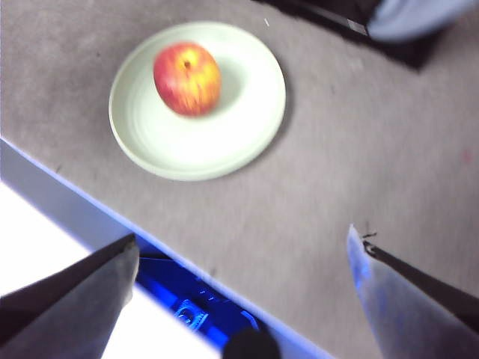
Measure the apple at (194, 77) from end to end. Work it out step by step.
Real size ≈ 6.8 cm
Opposite edges: (155, 87), (219, 71)
Apparent size = √((219 - 155)² + (87 - 71)²) = 66 px
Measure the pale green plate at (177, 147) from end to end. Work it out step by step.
Real size ≈ 19.9 cm
Opposite edges: (109, 101), (284, 101)
Apparent size = 284 - 109 = 175 px
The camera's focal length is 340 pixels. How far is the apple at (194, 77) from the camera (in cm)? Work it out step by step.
Depth = focal length · real size / apparent size = 340 · 6.8 / 66 = 35.0 cm
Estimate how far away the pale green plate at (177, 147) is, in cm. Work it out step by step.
Depth = focal length · real size / apparent size = 340 · 19.9 / 175 = 38.7 cm
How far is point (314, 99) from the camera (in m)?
0.395
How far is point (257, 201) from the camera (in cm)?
36.2
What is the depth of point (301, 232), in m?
0.347
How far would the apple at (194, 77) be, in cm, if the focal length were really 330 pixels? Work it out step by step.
Depth = focal length · real size / apparent size = 330 · 6.8 / 66 = 34.0 cm
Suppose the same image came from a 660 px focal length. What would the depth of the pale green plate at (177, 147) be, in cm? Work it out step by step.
Depth = focal length · real size / apparent size = 660 · 19.9 / 175 = 75.1 cm
